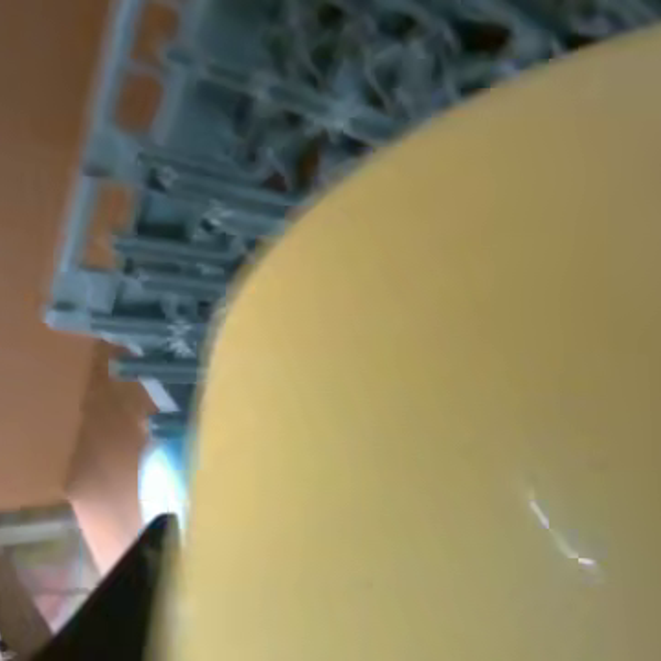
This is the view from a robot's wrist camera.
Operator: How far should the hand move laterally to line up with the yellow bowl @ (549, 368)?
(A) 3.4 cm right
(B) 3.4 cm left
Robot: (A) 3.4 cm right
